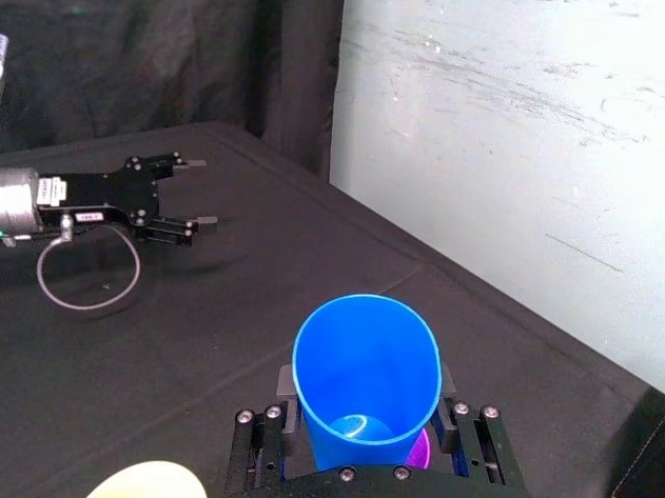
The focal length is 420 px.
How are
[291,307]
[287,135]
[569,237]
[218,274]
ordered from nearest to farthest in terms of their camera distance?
[291,307]
[218,274]
[569,237]
[287,135]

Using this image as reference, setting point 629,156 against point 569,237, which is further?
point 569,237

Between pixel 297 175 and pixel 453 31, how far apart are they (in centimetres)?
36.7

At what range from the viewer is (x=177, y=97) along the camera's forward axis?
2.577 feet

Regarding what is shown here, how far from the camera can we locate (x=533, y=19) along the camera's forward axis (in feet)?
1.98

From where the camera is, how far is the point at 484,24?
664 millimetres

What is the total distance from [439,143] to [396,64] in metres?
0.18

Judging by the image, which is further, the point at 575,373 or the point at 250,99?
the point at 250,99

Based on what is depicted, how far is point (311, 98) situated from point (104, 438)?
73.1cm

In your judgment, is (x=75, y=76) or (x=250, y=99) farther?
(x=250, y=99)

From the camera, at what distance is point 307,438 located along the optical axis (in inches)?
12.55

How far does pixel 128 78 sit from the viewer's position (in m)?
0.72

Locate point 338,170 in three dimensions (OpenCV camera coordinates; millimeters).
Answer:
(16, -207, 1090)

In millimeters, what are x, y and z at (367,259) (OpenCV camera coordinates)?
(43, 13, 515)

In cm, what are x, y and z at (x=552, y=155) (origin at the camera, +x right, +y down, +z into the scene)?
(34.2, -14.6, 63.9)

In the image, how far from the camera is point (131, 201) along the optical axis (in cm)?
38.0

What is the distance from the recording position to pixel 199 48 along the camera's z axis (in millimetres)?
755

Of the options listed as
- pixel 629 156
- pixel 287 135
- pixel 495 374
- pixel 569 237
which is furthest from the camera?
pixel 287 135

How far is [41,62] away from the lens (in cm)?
64.8

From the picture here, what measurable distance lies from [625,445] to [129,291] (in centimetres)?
48.1

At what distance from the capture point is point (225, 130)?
0.82 meters

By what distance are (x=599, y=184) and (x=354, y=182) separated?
0.57 metres

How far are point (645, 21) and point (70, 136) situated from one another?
87.2 centimetres
